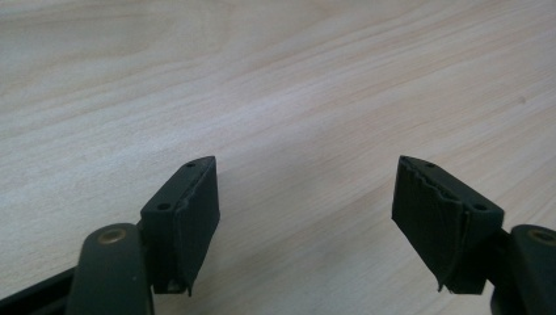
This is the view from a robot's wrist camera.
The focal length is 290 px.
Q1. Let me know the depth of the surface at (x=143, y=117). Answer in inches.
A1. Roughly 4.4 in

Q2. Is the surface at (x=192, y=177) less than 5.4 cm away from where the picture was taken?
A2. No

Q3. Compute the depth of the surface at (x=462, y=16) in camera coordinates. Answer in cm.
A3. Roughly 18.8 cm

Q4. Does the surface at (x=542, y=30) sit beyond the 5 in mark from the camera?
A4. Yes

